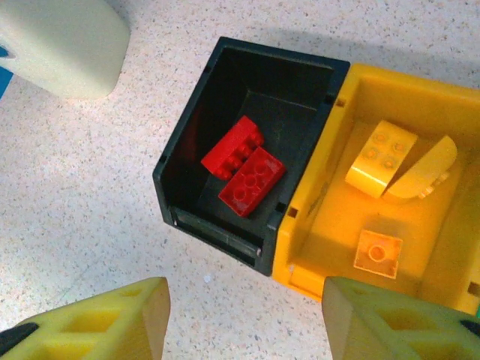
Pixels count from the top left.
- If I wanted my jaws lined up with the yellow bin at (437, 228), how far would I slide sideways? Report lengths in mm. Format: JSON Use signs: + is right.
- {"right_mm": 163}
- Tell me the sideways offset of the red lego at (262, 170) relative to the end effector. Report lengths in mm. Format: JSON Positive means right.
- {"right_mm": 19}
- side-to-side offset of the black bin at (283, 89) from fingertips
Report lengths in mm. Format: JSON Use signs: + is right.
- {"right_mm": 40}
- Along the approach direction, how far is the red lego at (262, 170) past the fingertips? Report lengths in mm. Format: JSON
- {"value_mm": 193}
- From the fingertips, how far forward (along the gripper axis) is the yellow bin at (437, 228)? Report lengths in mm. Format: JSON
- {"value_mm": 135}
